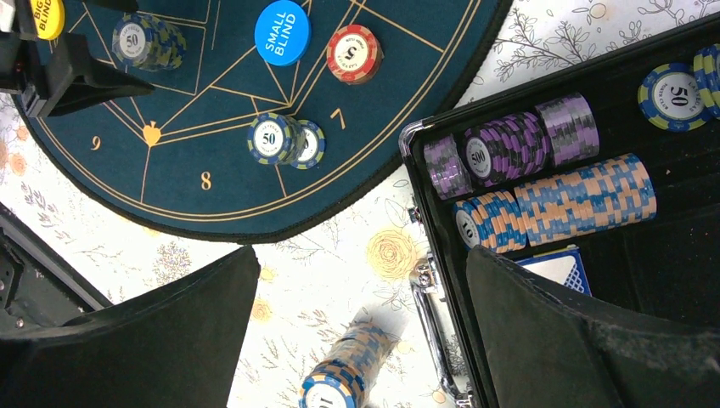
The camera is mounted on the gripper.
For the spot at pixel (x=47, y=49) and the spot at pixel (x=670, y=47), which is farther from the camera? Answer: The spot at pixel (x=47, y=49), I'd say.
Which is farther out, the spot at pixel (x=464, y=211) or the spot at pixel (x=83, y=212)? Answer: The spot at pixel (x=83, y=212), by depth.
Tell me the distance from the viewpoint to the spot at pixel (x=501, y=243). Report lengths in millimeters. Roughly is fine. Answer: Looks like 226 mm.
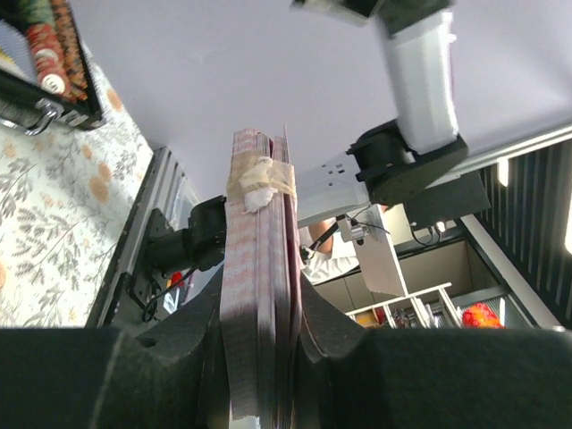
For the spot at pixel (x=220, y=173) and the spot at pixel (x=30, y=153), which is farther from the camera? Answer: The spot at pixel (x=220, y=173), I'd say.
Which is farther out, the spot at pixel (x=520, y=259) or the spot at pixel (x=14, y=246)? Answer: The spot at pixel (x=520, y=259), by depth.
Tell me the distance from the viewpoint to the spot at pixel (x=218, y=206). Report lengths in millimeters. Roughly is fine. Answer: Looks like 555 mm.
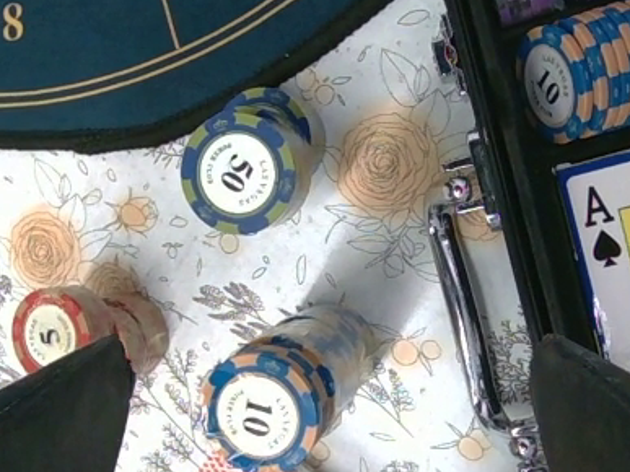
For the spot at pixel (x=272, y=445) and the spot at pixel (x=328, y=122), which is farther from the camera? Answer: The spot at pixel (x=328, y=122), I'd say.
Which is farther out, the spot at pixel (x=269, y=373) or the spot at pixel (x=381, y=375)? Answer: The spot at pixel (x=381, y=375), by depth.
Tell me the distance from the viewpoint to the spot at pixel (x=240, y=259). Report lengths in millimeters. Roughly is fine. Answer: Looks like 310 mm.
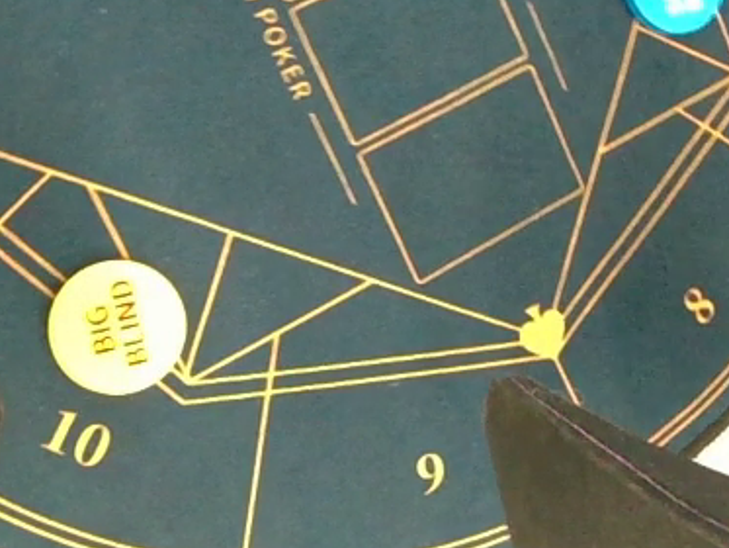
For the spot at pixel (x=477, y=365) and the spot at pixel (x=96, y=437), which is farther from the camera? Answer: The spot at pixel (x=477, y=365), I'd say.
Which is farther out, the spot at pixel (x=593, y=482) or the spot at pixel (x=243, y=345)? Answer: The spot at pixel (x=243, y=345), by depth.
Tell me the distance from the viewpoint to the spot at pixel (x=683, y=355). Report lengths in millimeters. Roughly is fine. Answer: Looks like 403 mm.
